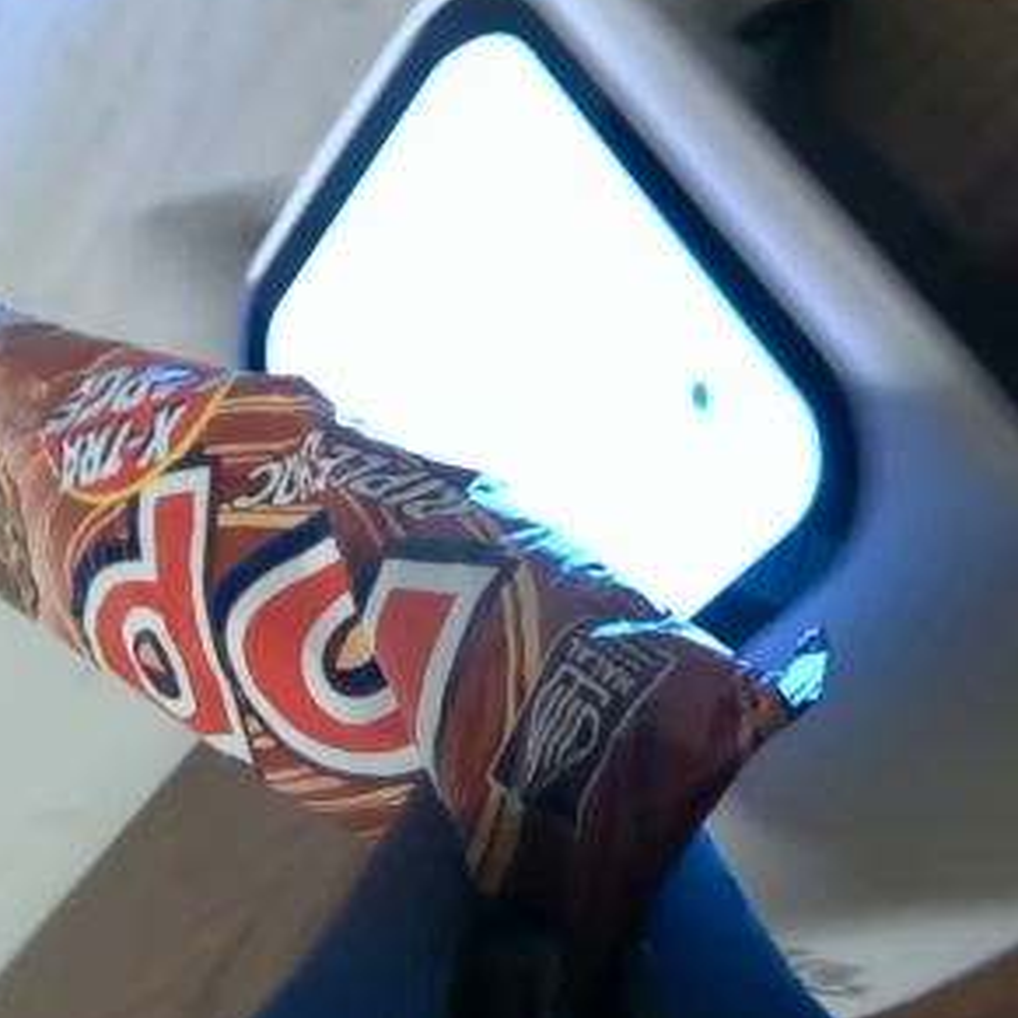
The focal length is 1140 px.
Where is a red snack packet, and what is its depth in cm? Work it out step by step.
Position in the image: (281, 568)
Opposite edges: (224, 750), (386, 444)
Size in the image = sqrt((386 - 224)**2 + (750 - 444)**2) = 346 px
True size ~ 3.0 cm
Depth = focal length * true size / size in the image = 1140 * 3.0 / 346 = 9.9 cm
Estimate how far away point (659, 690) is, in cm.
7.0
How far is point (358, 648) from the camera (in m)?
0.088
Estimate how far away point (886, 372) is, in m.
0.099
